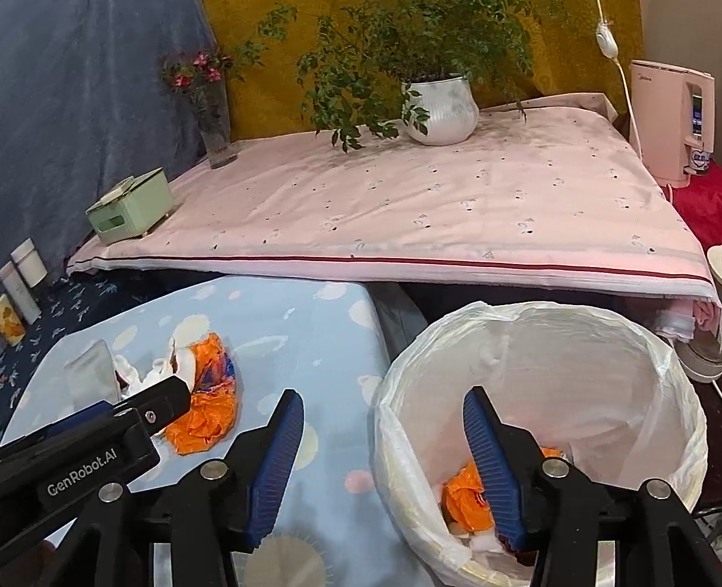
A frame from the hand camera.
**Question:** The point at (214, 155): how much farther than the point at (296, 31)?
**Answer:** around 0.246 m

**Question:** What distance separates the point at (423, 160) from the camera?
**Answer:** around 0.629 m

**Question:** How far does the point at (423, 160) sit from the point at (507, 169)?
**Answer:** around 0.163 m

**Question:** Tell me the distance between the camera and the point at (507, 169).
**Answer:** around 0.523 m

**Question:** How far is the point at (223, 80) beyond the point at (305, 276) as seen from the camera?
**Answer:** around 0.544 m

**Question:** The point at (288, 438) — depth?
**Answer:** around 0.101 m

